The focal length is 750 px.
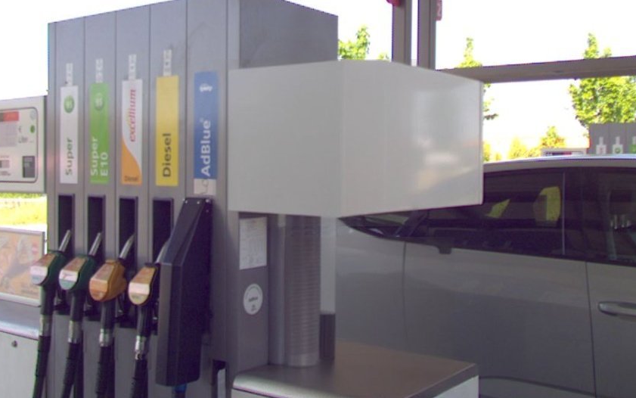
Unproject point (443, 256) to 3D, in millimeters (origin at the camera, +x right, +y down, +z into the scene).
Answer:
(552, 245, 3402)

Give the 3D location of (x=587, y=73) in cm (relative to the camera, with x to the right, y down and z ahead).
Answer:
(310, -142, 892)

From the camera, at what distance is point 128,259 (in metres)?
13.2

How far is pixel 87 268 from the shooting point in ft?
38.8

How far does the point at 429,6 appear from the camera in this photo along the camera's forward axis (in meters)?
10.0

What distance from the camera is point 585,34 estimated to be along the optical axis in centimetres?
2407

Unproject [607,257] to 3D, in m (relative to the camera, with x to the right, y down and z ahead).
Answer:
(1.14, 0.22, 3.08)

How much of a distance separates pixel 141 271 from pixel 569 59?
267 inches

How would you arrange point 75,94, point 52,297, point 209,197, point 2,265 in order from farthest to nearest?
point 2,265 > point 52,297 > point 75,94 > point 209,197

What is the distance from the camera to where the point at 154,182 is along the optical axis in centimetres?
223

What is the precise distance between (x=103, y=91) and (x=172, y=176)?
0.52 metres

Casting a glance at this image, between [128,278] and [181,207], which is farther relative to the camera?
[128,278]

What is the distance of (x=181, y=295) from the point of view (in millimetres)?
9490

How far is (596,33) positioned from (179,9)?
2371cm

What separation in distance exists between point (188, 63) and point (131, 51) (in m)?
0.24

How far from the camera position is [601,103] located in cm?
2346

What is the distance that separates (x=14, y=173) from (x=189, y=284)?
7768 mm

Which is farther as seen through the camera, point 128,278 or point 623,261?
point 128,278

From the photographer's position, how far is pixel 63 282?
33.9ft

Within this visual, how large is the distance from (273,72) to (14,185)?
1.23 metres

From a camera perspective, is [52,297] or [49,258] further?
[49,258]

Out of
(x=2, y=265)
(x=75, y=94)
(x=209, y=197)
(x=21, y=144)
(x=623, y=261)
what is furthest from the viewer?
(x=2, y=265)

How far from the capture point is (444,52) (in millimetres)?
1842
